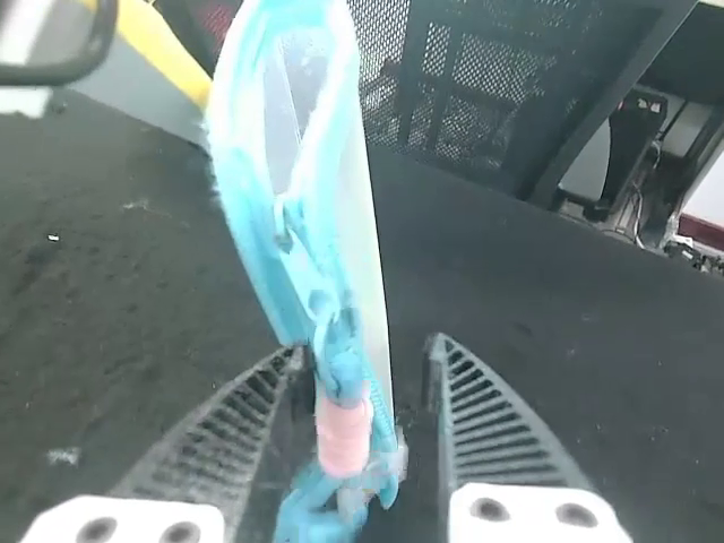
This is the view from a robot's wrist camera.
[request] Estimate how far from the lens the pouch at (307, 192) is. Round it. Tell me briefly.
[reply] Approximately 11 centimetres.
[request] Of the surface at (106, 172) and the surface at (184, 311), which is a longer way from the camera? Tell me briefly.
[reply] Looks like the surface at (106, 172).
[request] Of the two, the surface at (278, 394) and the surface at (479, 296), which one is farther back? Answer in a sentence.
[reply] The surface at (479, 296) is further.
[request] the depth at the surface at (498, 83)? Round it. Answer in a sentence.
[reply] I'd estimate 46 centimetres.
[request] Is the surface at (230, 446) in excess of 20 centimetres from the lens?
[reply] no
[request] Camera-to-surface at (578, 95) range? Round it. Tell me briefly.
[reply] About 43 centimetres.
